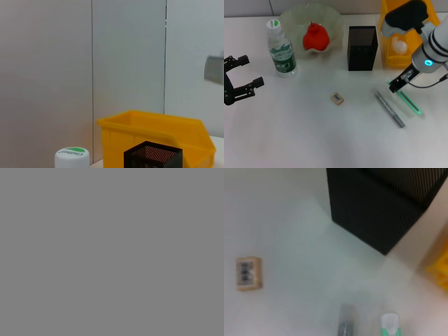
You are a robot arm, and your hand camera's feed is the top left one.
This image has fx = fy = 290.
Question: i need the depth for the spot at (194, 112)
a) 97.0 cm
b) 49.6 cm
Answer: a) 97.0 cm

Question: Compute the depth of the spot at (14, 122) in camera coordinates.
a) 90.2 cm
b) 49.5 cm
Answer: b) 49.5 cm

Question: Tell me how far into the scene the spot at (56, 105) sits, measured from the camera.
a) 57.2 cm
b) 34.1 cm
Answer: a) 57.2 cm

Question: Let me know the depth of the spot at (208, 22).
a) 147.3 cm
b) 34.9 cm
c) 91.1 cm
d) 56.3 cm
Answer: c) 91.1 cm

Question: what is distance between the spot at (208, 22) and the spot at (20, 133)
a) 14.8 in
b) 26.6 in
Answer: b) 26.6 in

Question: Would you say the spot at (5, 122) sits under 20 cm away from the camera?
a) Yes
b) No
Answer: b) No

